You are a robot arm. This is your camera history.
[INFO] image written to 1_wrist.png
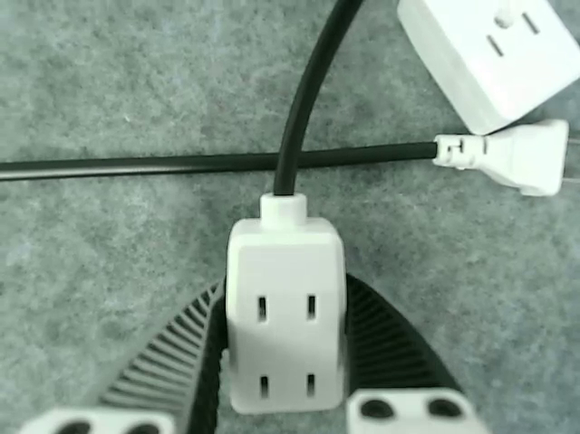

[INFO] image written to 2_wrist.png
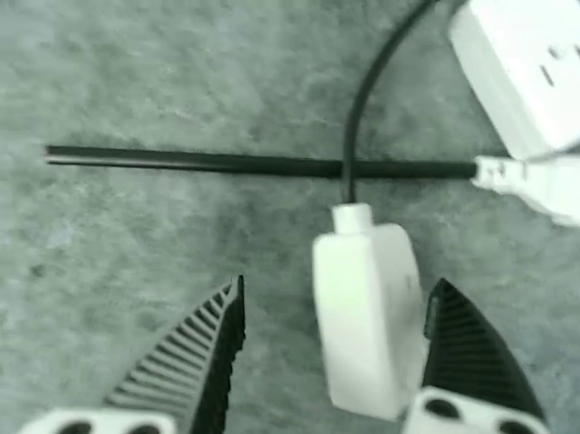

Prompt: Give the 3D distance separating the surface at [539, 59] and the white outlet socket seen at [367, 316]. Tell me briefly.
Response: Close to 8.5 centimeters.

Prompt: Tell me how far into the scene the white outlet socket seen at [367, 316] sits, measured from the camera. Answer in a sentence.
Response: The camera is 10.6 centimeters from the white outlet socket seen at [367, 316].

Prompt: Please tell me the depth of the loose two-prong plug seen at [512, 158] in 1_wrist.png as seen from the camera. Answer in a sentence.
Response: Its depth is about 12.6 centimeters.

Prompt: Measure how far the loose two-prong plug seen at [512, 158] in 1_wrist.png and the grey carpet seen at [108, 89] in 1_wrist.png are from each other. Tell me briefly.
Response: ~12.3 centimeters

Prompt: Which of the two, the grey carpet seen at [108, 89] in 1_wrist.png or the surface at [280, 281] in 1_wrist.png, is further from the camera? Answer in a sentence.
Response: The more distant is the grey carpet seen at [108, 89] in 1_wrist.png.

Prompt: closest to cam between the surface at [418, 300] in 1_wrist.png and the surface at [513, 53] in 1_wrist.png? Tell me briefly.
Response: the surface at [513, 53] in 1_wrist.png

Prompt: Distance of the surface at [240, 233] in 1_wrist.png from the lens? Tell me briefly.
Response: 10.3 centimeters or so.

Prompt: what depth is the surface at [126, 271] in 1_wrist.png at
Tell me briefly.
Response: Roughly 12.7 centimeters.

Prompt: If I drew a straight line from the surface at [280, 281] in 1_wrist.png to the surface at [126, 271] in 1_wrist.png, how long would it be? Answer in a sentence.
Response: I get 5.5 centimeters.

